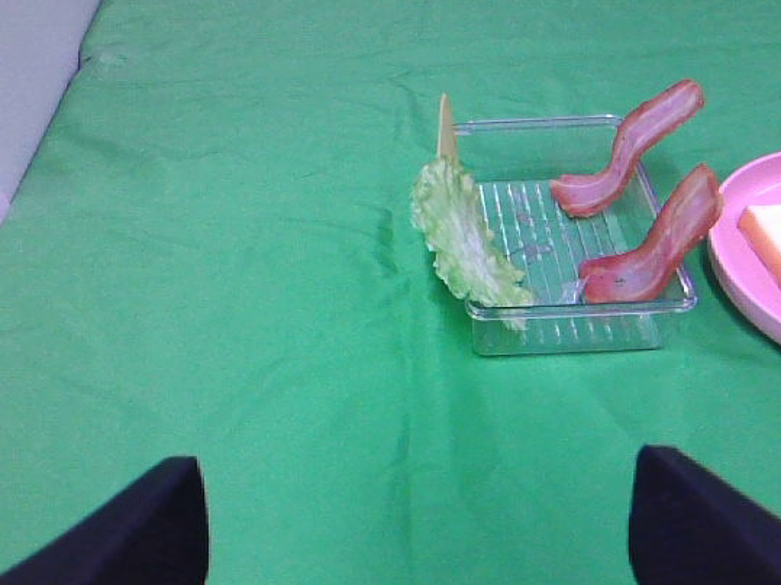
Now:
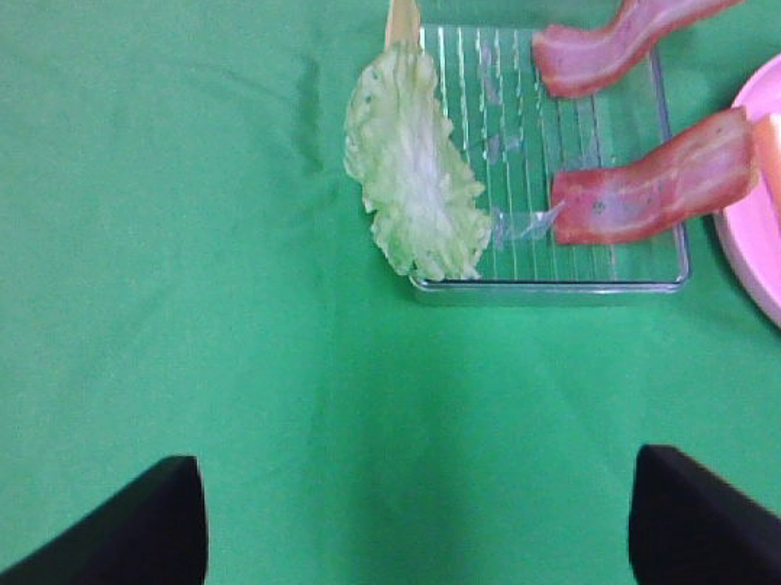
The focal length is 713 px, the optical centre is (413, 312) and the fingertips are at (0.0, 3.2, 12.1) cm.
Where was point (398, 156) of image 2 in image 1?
[451, 228]
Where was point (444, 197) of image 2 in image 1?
[491, 270]
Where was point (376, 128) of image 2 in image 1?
[433, 205]
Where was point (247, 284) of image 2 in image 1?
[342, 352]
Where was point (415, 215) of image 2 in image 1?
[467, 267]
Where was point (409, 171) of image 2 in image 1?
[460, 240]
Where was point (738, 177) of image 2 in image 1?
[709, 207]
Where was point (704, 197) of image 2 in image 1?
[691, 234]
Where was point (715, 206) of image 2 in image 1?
[699, 235]
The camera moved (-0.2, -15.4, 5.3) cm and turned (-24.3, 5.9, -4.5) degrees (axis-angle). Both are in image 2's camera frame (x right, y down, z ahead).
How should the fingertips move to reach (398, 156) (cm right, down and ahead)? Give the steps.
In image 1: (451, 228)
Lens distortion: small
Corrected for the turn = (451, 228) rotated by (24.3, -5.9, 4.5) degrees = (397, -116)
Disparity in y = -116 - 156 = -272 px
Pixels from centre = -116 - 312 = -428 px
Depth = (focal length × move down - pixels from centre × move ahead) / disparity = (713 × (-15.4) - (-428) × 5.3) / (-272) = (-10980.2 - (-2268.4)) / (-272) = -8711.8 / (-272) = 32.0 cm
Right of the camera = (x - centre x) × depth / focal length = (398 - 413) × 32.0 / 713 = -0.7 cm
Down from the camera = (y - centre y) × depth / focal length = (156 - 312) × 32.0 / 713 = -7.0 cm
Offset = (right, down, depth) - fingertips = (-0.7, -7.0, 32.0) - (0.0, 3.2, 12.1) = (-0.7, -10.2, 19.9) cm
Would closing now pinch that exact spot? no
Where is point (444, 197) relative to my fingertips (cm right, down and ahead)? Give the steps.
In image 1: (491, 270)
Lens distortion: small
Corrected for the turn = (491, 270) rotated by (24.3, -5.9, 4.5) degrees = (438, -56)
Disparity in y = -56 - 197 = -253 px
Pixels from centre = -56 - 312 = -368 px
Depth = (focal length × move down - pixels from centre × move ahead) / disparity = (713 × (-15.4) - (-368) × 5.3) / (-253) = (-10980.2 - (-1950.4)) / (-253) = -9029.8 / (-253) = 35.7 cm
Right of the camera = (x - centre x) × depth / focal length = (444 - 413) × 35.7 / 713 = 1.6 cm
Down from the camera = (y - centre y) × depth / focal length = (197 - 312) × 35.7 / 713 = -5.8 cm
Offset = (right, down, depth) - fingertips = (1.6, -5.8, 35.7) - (0.0, 3.2, 12.1) = (1.6, -9.0, 23.6) cm
Would closing now pinch that exact spot? no
